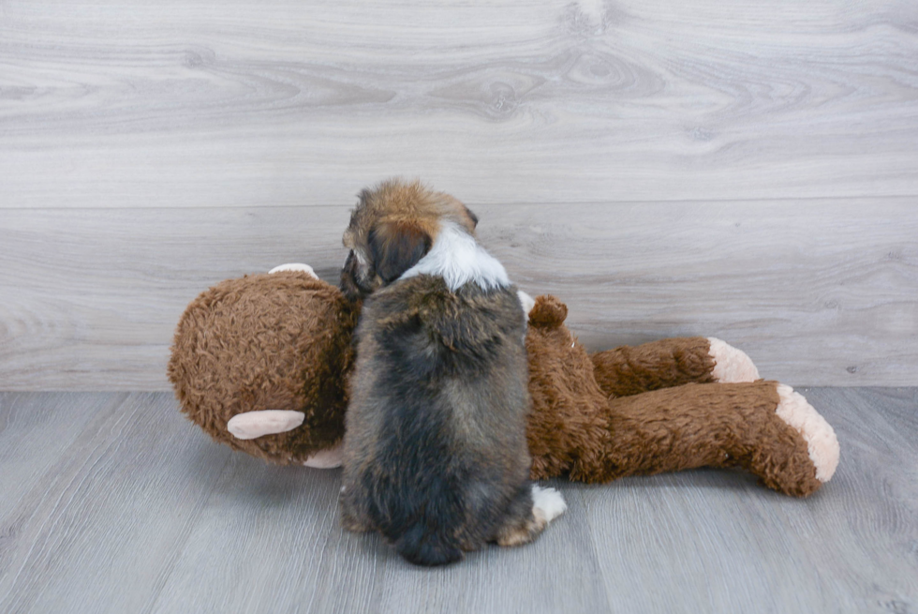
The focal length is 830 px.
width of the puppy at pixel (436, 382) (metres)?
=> 0.122
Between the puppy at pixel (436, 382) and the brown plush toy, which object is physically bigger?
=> brown plush toy
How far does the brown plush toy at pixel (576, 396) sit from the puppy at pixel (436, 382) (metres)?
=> 0.147
